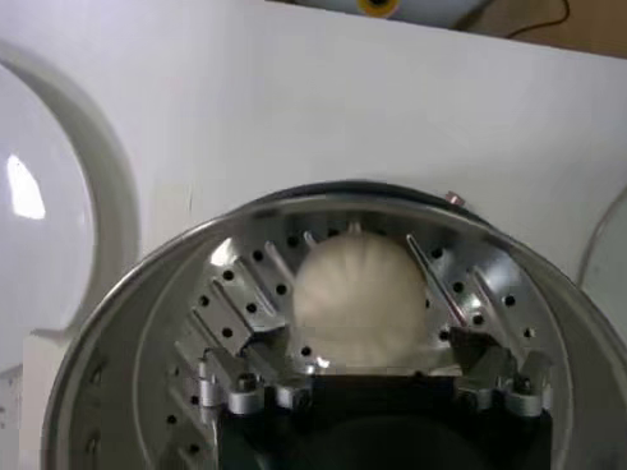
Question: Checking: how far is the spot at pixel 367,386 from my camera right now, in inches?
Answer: ~6.3 inches.

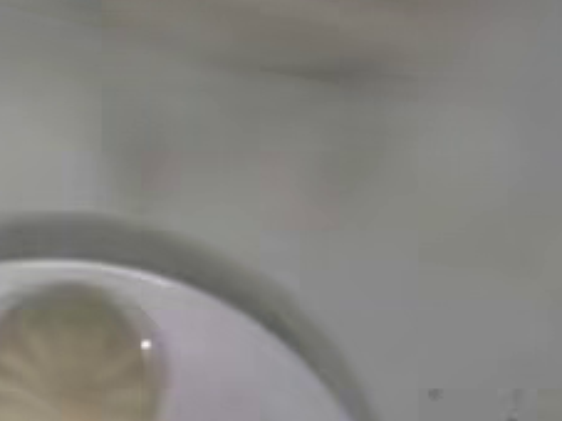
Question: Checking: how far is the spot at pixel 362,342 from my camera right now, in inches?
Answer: ~15.9 inches.

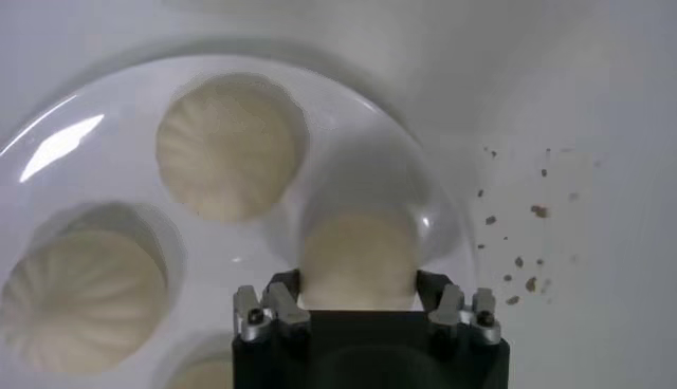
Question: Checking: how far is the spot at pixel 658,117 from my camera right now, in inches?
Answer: ~10.9 inches.

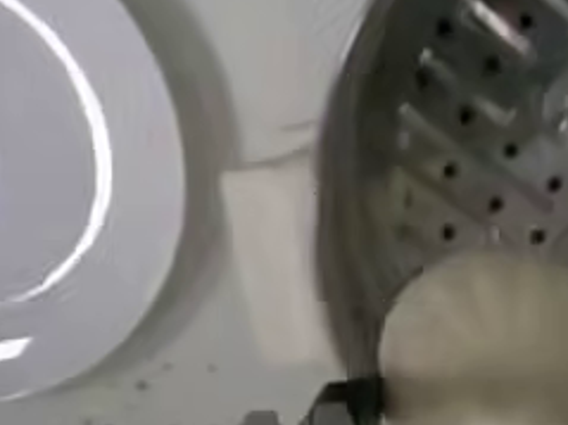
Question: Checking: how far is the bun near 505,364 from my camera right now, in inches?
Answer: ~8.4 inches.

